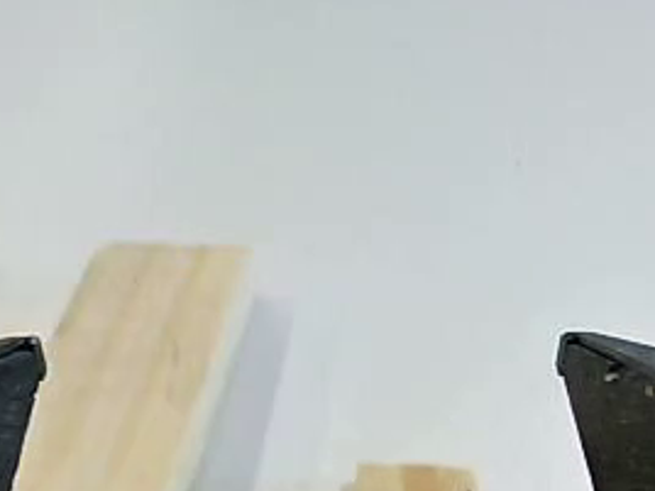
The surface at (431, 460) is how far from the outer leg at pixel (120, 455)?
A: 0.07 meters
B: 0.16 meters
C: 0.35 meters
Answer:
A
The surface at (582, 299) is how far from the surface at (208, 416)?
A: 0.11 meters
B: 0.05 meters
Answer:
A
The surface at (296, 450) is how far from the surface at (411, 470)?
A: 0.03 meters
B: 0.02 meters
Answer:
A
